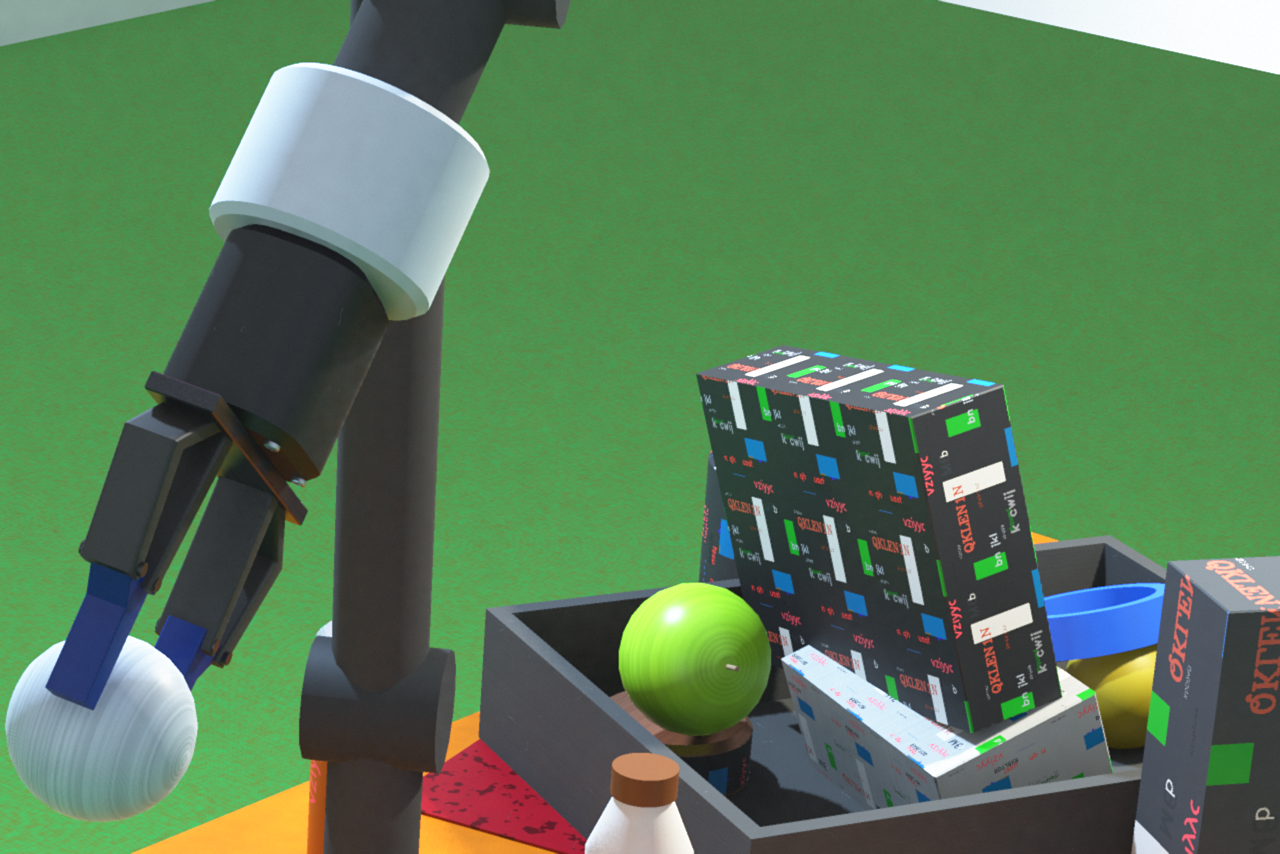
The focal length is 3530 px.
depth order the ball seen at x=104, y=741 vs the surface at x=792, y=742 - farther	the surface at x=792, y=742
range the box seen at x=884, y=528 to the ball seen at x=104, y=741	78 centimetres
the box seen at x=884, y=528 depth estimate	176 centimetres
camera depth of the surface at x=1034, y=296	518 centimetres
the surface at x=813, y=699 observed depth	185 centimetres
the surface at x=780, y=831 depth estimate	164 centimetres
